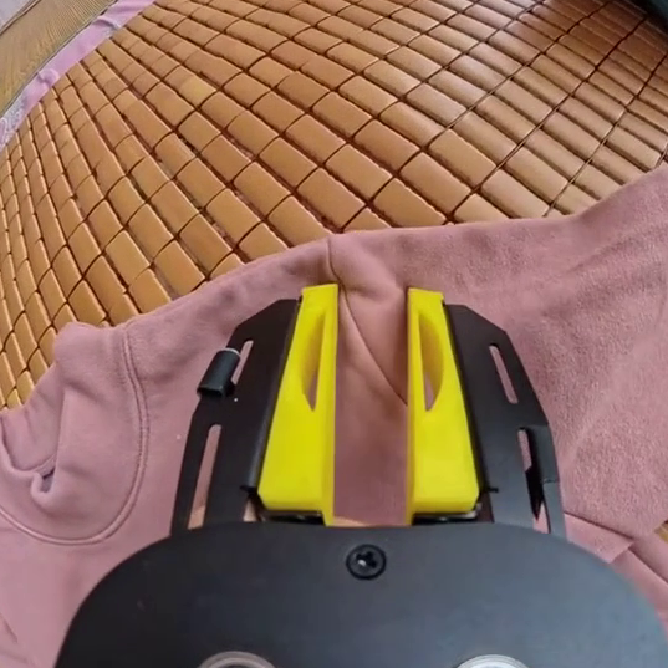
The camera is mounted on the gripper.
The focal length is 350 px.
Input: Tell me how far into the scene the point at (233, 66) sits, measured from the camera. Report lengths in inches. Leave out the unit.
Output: 9.2
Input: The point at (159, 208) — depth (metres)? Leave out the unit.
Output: 0.221
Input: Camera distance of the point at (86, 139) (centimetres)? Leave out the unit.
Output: 25.3
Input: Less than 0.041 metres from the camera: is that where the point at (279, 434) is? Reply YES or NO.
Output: NO.
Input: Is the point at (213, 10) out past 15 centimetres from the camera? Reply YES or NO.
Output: YES.
